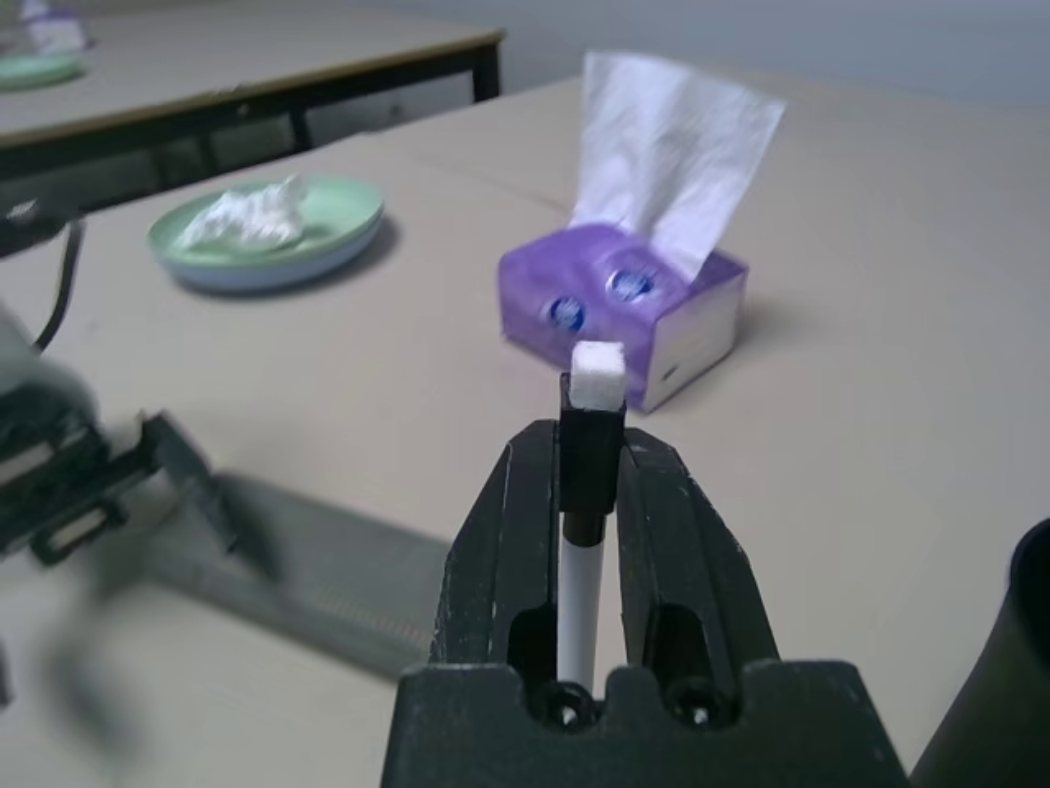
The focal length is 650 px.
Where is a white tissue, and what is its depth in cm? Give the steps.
Location: (676, 138)
Edge pixels: (582, 123), (743, 194)
Span in pixels = √((743 − 582)² + (194 − 123)²) = 176 px
Actual span ≈ 10.3 cm
Depth = focal length × actual span ÷ span in pixels = 650 × 10.3 ÷ 176 = 38.0 cm
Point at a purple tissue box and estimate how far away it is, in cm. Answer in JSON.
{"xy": [588, 279], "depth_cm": 37.0}
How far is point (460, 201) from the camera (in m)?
0.645
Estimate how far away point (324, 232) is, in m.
0.559
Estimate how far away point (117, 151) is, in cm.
102.7
